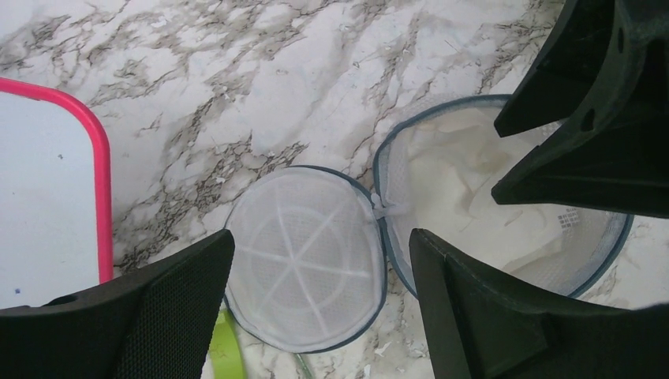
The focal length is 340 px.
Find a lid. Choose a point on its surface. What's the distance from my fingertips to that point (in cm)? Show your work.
Where the fingertips would meet: at (320, 236), depth ~ 14.9 cm
Lid: at (305, 291), depth ~ 28.2 cm
Forward = object depth - fingertip depth = 28.2 - 14.9 = 13.3 cm
Right of the fingertips ~ -1.9 cm
Down from the fingertips ~ 6.2 cm
Straight-line distance = sqrt(forward**2 + right**2 + down**2) = sqrt(13.3**2 + (-1.9)**2 + 6.2**2) = 14.8 cm
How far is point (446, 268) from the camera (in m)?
0.100
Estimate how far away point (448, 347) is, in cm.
9.9
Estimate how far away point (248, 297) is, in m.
0.299
